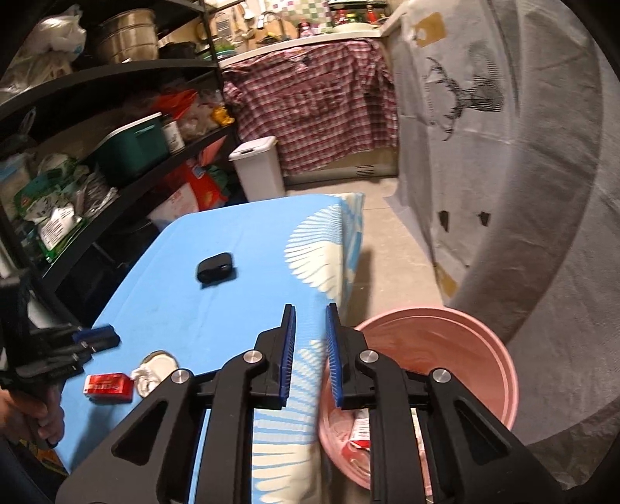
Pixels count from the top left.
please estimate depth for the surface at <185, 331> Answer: Approx. 29.5 cm
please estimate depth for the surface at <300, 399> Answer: Approx. 20.2 cm
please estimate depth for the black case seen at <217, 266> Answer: Approx. 34.6 cm
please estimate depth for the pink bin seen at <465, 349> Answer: Approx. 27.0 cm
